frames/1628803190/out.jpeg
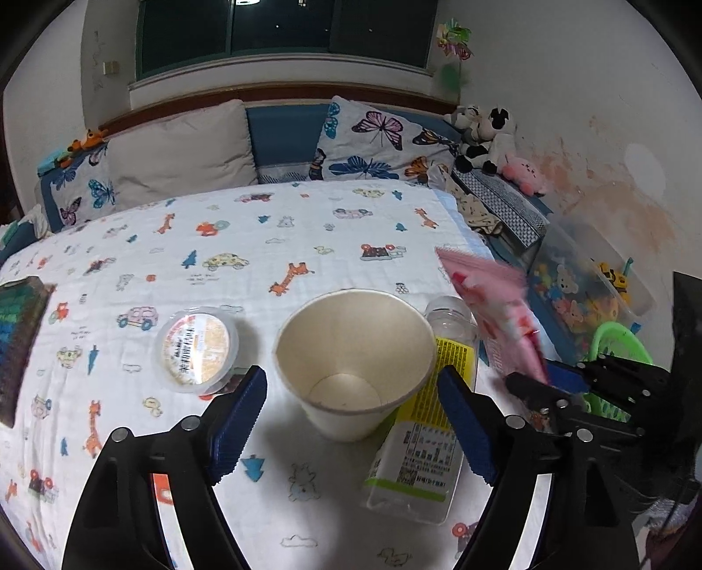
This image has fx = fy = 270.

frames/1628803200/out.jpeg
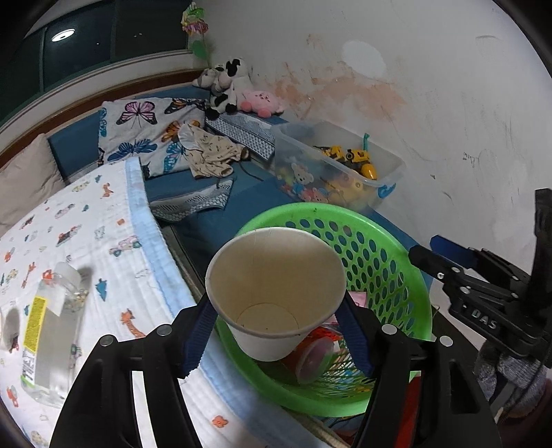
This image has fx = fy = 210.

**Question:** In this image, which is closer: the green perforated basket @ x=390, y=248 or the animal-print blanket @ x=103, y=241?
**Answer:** Closer: the animal-print blanket

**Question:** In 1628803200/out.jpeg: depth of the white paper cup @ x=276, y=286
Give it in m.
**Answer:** About 0.150m.

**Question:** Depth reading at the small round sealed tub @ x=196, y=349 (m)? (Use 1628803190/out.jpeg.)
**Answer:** Looks like 0.170m.

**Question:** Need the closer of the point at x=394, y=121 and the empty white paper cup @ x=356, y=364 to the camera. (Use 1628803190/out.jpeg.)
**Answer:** Pretty sure it's the empty white paper cup @ x=356, y=364.

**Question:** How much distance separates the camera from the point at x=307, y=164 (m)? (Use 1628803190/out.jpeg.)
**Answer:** 1.007m or so.

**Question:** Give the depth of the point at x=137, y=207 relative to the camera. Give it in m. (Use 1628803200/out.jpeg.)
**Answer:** Approximately 0.273m.

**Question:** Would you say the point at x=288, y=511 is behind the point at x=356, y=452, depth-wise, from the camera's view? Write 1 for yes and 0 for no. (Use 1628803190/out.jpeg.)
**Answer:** 0

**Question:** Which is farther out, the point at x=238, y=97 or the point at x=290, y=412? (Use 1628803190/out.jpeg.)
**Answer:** The point at x=238, y=97 is more distant.

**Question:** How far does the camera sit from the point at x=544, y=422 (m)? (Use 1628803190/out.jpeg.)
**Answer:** 0.174m from the camera.

